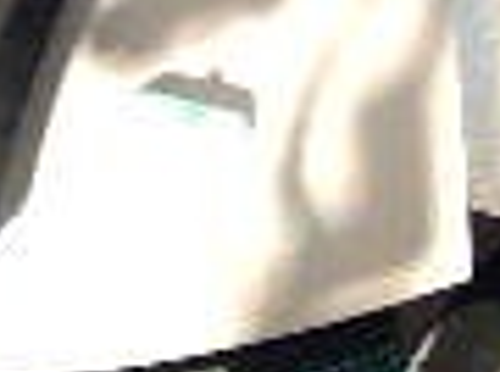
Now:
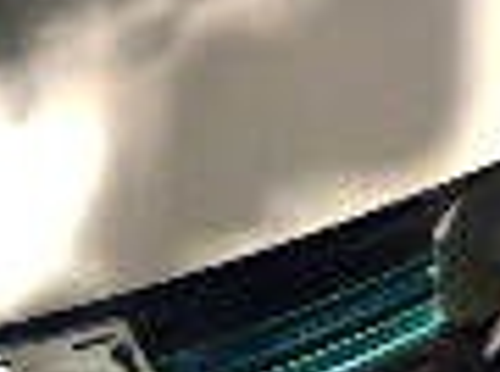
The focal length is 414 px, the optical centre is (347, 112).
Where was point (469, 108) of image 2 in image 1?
[419, 260]
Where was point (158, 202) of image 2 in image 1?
[265, 301]
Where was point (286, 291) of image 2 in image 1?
[312, 360]
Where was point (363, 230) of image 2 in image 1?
[359, 327]
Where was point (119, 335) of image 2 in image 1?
out of view
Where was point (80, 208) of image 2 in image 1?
[228, 301]
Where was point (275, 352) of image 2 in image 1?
out of view
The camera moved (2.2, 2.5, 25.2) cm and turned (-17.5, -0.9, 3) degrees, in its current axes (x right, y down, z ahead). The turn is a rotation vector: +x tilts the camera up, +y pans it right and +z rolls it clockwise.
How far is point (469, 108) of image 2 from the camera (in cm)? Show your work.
Same point in image 1: (419, 260)
Lens distortion: too large to triangulate
Depth ≈ 26.2 cm
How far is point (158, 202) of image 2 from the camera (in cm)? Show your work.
Same point in image 1: (265, 301)
Lens distortion: too large to triangulate
Depth ≈ 19.1 cm
